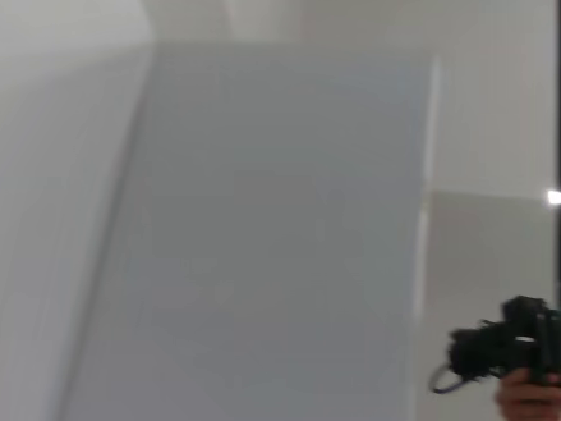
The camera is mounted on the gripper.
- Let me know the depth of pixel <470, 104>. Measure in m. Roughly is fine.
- Approximately 2.40 m.
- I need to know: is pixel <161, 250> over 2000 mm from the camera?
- No.
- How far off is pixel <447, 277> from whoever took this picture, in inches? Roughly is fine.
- Approximately 86 in.
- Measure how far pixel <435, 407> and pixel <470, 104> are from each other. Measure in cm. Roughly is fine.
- Approximately 92 cm.
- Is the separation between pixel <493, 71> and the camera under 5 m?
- Yes.
